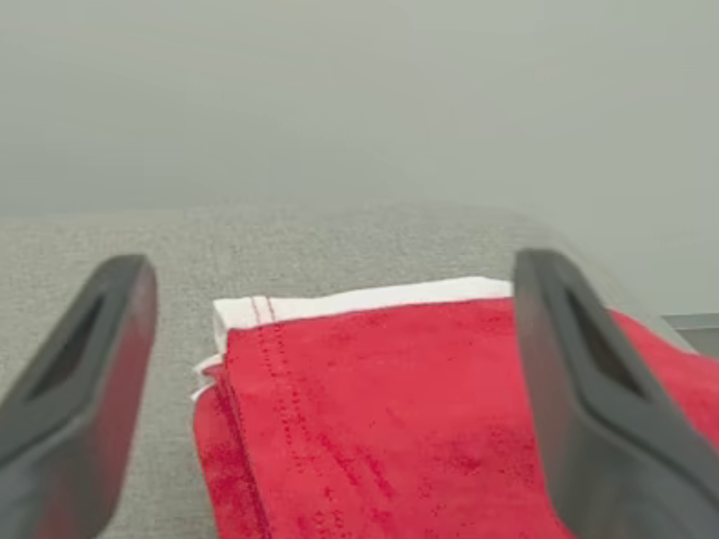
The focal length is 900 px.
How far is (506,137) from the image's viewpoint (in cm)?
85.3

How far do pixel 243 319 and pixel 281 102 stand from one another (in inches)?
20.37

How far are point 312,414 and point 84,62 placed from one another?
529 mm

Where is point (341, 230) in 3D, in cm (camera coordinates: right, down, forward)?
(-1.1, -2.2, 48.7)

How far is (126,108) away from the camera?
2.390 ft

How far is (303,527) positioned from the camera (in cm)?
23.2

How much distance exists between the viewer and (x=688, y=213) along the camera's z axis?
983 mm

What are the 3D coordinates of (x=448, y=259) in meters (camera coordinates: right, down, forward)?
(0.046, -0.006, 0.476)

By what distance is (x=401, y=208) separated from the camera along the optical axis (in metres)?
0.517

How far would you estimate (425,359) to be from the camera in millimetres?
278

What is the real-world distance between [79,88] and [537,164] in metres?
0.440

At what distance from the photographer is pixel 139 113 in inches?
28.96

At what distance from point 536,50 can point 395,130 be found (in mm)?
145

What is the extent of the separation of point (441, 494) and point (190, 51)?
551 mm

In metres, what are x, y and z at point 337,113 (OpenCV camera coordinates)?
(-0.020, -0.139, 0.786)

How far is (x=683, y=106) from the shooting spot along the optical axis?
0.896 m

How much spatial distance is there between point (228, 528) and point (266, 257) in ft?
0.689

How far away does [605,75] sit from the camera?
33.31 inches
